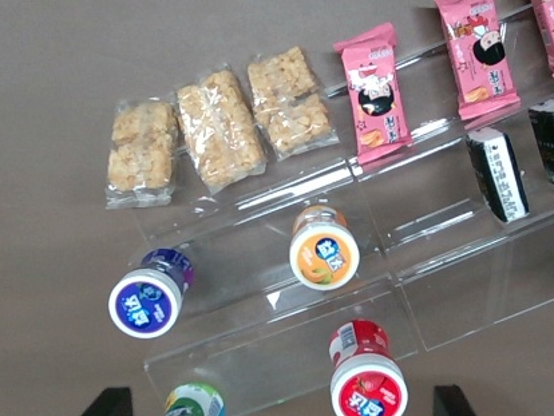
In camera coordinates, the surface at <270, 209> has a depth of 56.8 cm.
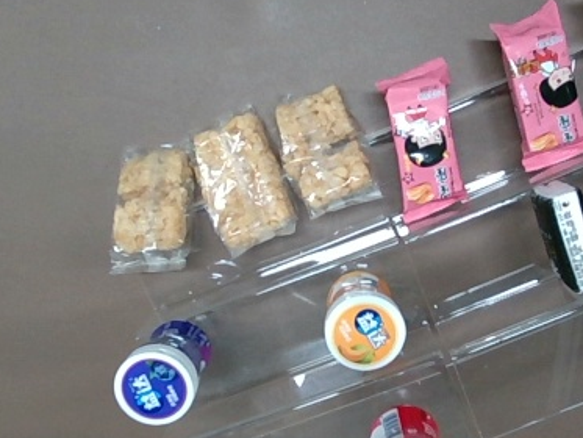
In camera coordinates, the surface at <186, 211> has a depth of 53.5 cm.
